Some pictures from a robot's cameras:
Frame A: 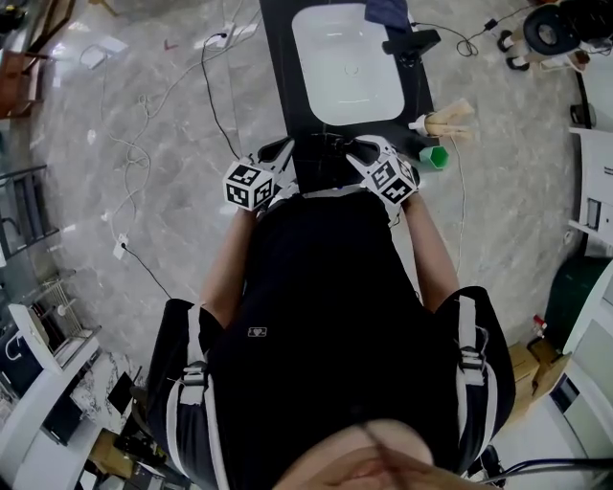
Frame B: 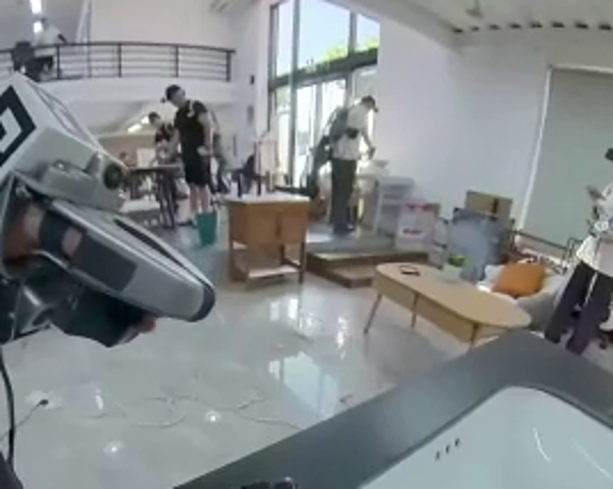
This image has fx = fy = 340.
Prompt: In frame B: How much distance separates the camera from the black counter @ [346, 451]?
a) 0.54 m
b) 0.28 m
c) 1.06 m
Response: b)

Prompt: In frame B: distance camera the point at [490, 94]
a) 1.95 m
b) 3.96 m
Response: b)

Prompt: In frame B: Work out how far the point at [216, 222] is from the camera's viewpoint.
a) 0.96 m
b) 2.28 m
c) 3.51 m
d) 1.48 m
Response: c)

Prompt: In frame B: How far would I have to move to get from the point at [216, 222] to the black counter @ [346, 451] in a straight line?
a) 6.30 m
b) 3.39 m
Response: b)

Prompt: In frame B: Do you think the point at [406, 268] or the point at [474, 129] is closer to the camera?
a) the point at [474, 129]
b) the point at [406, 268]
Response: b)

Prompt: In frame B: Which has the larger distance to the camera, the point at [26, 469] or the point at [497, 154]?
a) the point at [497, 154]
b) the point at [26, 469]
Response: a)

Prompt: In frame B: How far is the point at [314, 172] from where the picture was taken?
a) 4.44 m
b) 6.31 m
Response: a)

